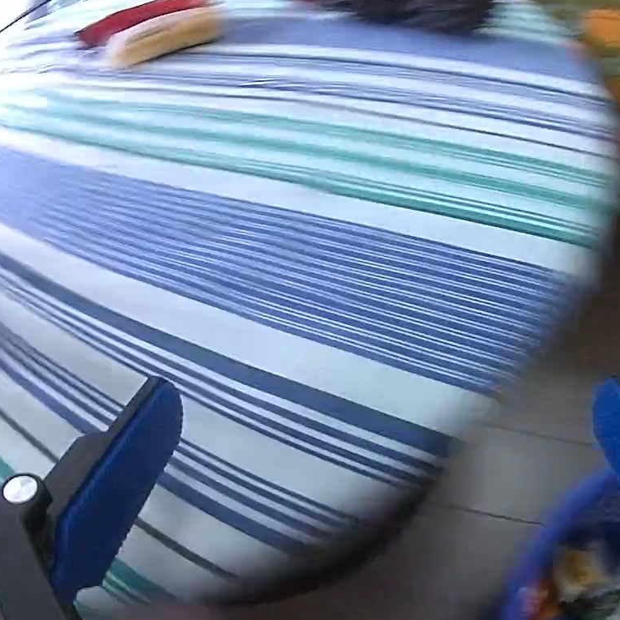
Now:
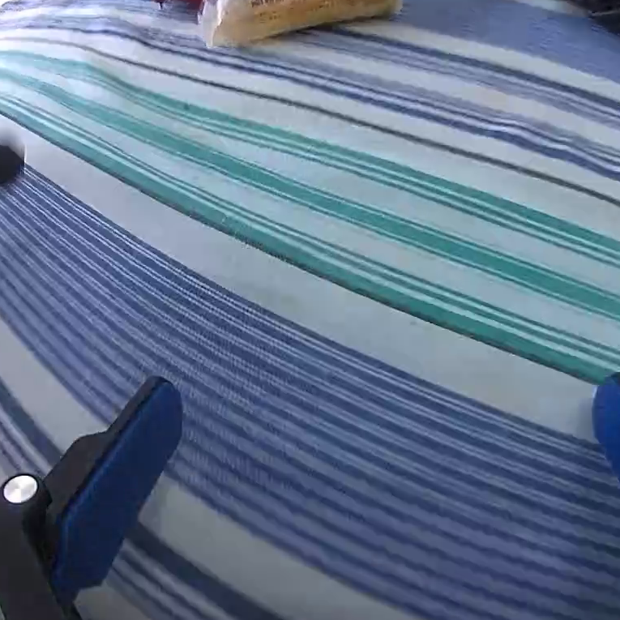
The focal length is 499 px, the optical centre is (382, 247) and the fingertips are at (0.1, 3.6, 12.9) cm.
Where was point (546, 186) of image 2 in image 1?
[276, 103]
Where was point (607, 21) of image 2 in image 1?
[359, 15]
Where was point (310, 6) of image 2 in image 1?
[170, 38]
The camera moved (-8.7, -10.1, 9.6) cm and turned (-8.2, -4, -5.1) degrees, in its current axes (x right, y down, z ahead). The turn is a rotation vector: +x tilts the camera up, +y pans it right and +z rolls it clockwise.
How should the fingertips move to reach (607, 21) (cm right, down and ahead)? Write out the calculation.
Same point in image 1: (359, 15)
Lens distortion: too large to triangulate
Depth ≈ 20.7 cm
Right of the camera ≈ 10.9 cm
Down from the camera ≈ -11.0 cm
Offset = (right, down, depth) - fingertips = (10.9, -11.0, 20.7) - (0.1, 3.6, 12.9) = (10.8, -14.6, 7.8) cm
Would closing now pinch that exact spot? no
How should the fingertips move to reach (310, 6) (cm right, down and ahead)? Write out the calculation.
Same point in image 1: (170, 38)
Lens distortion: too large to triangulate
Depth ≈ 20.7 cm
Right of the camera ≈ -3.3 cm
Down from the camera ≈ -11.0 cm
Offset = (right, down, depth) - fingertips = (-3.3, -11.0, 20.7) - (0.1, 3.6, 12.9) = (-3.4, -14.6, 7.8) cm
Would closing now pinch that exact spot? no
